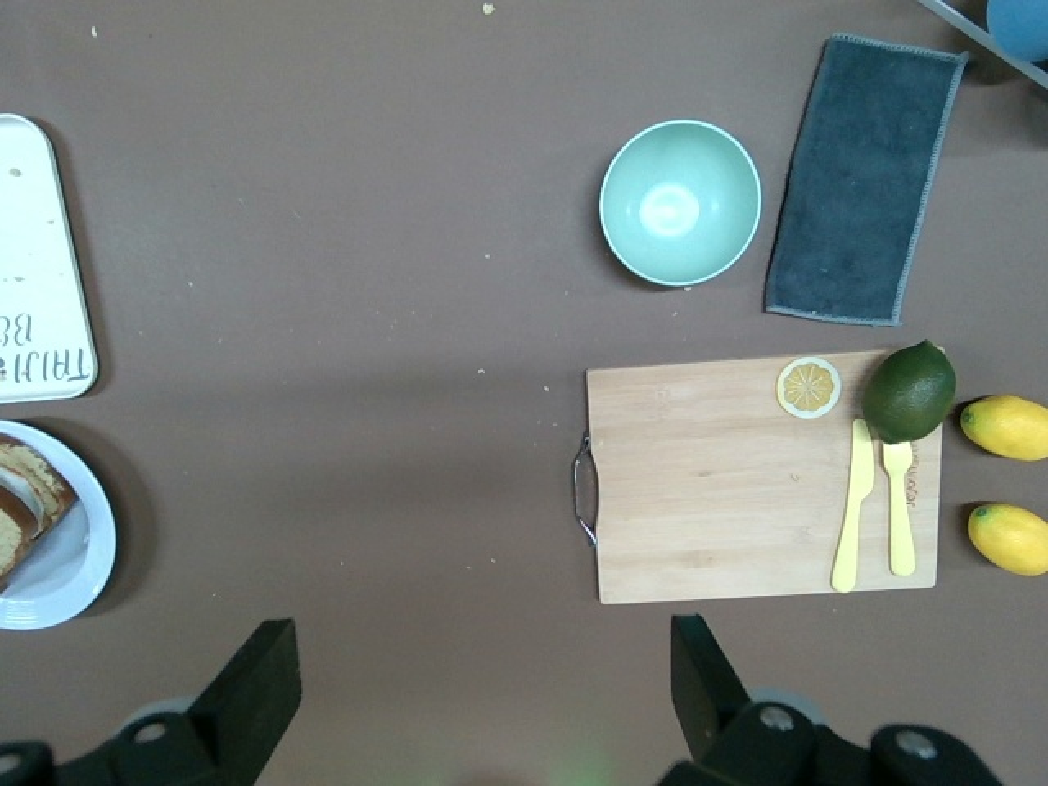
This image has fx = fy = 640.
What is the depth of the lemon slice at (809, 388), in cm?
59.0
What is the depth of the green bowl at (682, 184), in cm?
52.1
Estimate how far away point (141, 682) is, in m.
0.69
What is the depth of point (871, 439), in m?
0.59
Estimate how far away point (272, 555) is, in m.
0.65
